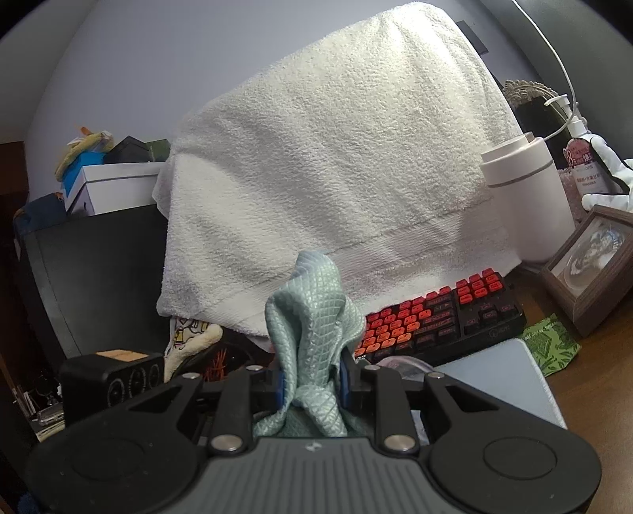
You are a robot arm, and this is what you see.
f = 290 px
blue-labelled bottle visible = no
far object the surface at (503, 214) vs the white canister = the surface at (503, 214)
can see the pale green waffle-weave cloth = yes
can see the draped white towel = yes
